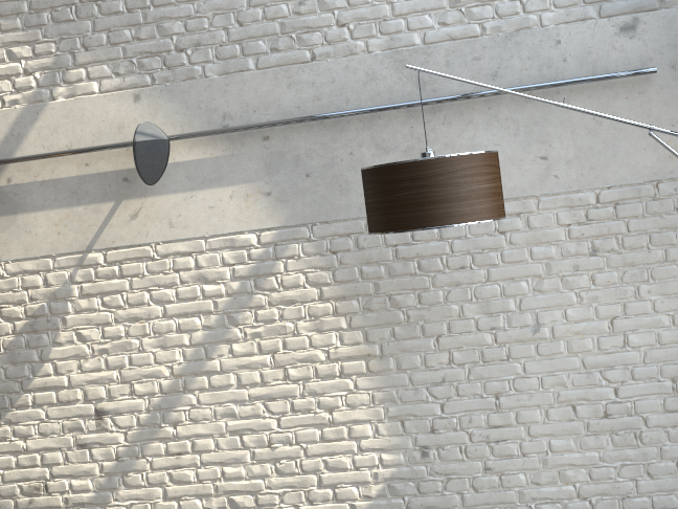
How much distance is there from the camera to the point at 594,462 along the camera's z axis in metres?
4.53

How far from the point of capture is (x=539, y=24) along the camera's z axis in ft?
14.5

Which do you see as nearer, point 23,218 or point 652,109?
point 652,109

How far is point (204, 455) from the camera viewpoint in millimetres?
4701

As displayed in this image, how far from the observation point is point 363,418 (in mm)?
4616

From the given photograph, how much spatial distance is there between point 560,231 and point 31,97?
2722mm

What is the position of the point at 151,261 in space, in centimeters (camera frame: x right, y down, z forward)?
(-96, 3, 466)

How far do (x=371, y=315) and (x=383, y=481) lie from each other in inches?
32.5

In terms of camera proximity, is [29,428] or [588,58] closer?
[588,58]

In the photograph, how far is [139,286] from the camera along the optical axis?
4.67 meters

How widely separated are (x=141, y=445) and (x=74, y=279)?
92 centimetres

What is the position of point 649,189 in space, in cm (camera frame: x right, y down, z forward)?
(145, -31, 443)

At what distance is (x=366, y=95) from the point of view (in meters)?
4.51

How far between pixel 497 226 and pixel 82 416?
232 centimetres

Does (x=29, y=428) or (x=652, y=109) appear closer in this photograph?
(x=652, y=109)

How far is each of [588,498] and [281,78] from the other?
8.26 ft

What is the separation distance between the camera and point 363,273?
4567 mm

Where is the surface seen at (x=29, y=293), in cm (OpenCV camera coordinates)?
(-161, 20, 473)

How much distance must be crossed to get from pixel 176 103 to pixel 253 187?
58cm

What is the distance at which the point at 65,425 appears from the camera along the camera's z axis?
4751 mm

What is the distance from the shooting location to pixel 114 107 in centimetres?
462
